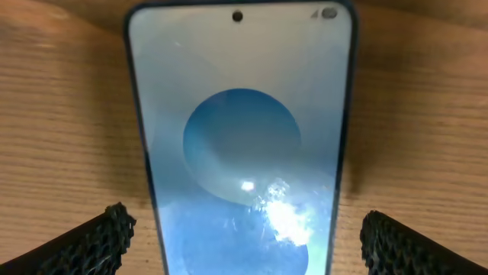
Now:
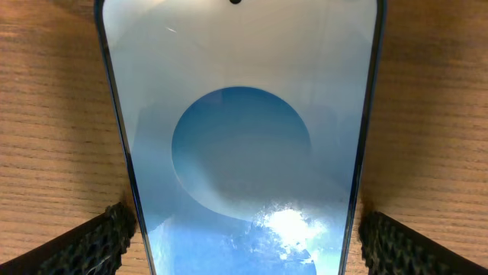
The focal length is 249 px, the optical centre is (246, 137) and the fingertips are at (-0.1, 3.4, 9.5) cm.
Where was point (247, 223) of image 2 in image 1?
[247, 207]
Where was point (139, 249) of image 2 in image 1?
[151, 234]
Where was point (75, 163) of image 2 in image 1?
[98, 156]
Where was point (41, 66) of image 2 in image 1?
[73, 73]
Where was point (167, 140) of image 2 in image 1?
[179, 133]
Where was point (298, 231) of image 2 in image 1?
[291, 215]
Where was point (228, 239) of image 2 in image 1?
[230, 222]
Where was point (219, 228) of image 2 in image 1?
[223, 212]
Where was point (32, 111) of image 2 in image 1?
[63, 110]
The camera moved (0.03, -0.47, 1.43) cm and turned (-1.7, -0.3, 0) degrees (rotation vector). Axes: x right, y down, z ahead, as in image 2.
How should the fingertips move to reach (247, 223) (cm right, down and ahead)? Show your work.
In image 1: (247, 207)
Lens distortion: small
Corrected for the turn = (247, 207) rotated by (1.7, 0.3, 0) degrees = (248, 199)
Shift in y = 199 - 223 = -24 px
Pixels from centre = 199 - 137 = 62 px
Depth = (focal length × move down - pixels from centre × move ahead) / shift = (249 × (-0.47) - 62 × 1.43) / (-24) = (-117.03 - 88.66) / (-24) = -205.69 / (-24) = 8.6 cm
Right of the camera = (x - centre x) × depth / focal length = (247 - 246) × 8.6 / 249 = 0.0 cm
Down from the camera = (y - centre y) × depth / focal length = (223 - 137) × 8.6 / 249 = 3.0 cm
From the fingertips = (right, down, depth) - fingertips = (0.0, 3.0, 8.6) - (-0.1, 3.4, 9.5) = (0.1, -0.4, -0.9) cm
Between the fingers? yes
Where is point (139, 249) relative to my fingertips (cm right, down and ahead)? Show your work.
In image 1: (151, 234)
Lens distortion: small
Corrected for the turn = (151, 234) rotated by (1.7, 0.3, 0) degrees = (154, 225)
Shift in y = 225 - 249 = -24 px
Pixels from centre = 225 - 137 = 88 px
Depth = (focal length × move down - pixels from centre × move ahead) / shift = (249 × (-0.47) - 88 × 1.43) / (-24) = (-117.03 - 125.84) / (-24) = -242.87 / (-24) = 10.1 cm
Right of the camera = (x - centre x) × depth / focal length = (139 - 246) × 10.1 / 249 = -4.3 cm
Down from the camera = (y - centre y) × depth / focal length = (249 - 137) × 10.1 / 249 = 4.5 cm
From the fingertips = (right, down, depth) - fingertips = (-4.3, 4.5, 10.1) - (-0.1, 3.4, 9.5) = (-4.2, 1.1, 0.6) cm
Between the fingers? maybe
